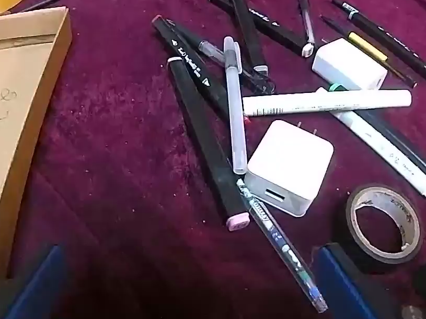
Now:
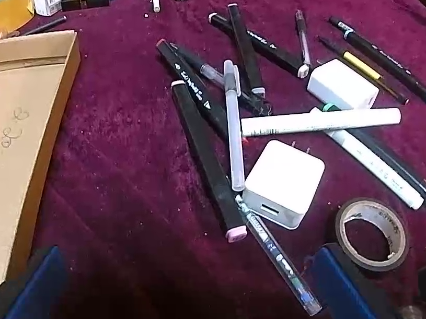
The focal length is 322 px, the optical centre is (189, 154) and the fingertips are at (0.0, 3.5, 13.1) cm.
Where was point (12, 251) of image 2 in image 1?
out of view
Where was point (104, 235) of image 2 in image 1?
[92, 223]
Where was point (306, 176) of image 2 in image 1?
[314, 159]
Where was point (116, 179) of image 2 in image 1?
[107, 162]
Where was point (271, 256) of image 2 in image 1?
[276, 246]
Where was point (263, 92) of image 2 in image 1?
[266, 70]
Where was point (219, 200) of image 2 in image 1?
[219, 184]
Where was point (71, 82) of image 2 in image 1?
[62, 61]
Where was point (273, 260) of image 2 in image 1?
[278, 251]
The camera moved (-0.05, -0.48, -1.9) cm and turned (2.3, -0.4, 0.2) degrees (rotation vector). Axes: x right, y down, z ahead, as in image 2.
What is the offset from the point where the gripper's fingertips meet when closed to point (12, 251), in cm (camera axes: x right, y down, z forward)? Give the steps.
In image 1: out of view, so can't triangulate
Estimated depth ~ 15.1 cm
Right of the camera ~ -9.7 cm
Down from the camera ~ 5.4 cm
From the fingertips = (right, down, depth) - fingertips = (-9.7, 5.4, 15.1) - (0.0, 3.5, 13.1) = (-9.7, 1.9, 2.0) cm
If I closed now, would that point be between the fingertips? no
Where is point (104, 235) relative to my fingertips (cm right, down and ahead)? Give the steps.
In image 1: (92, 223)
Lens distortion: small
Without the rotation = (92, 223) rotated by (-2.3, 0.4, -0.2) degrees = (94, 237)
Shift in x = 94 - 104 = -10 px
Pixels from centre = 94 - 189 = -95 px
Depth = (focal length * move right - pixels from centre * move ahead) / shift = (322 * (-0.05) - (-95) * (-1.9)) / (-10) = (-16.1 - 180.5) / (-10) = -196.6 / (-10) = 19.7 cm
Right of the camera ~ -5.5 cm
Down from the camera ~ 5.2 cm
From the fingertips = (right, down, depth) - fingertips = (-5.5, 5.2, 19.7) - (0.0, 3.5, 13.1) = (-5.5, 1.7, 6.6) cm
If I closed now, would that point be between the fingertips? no
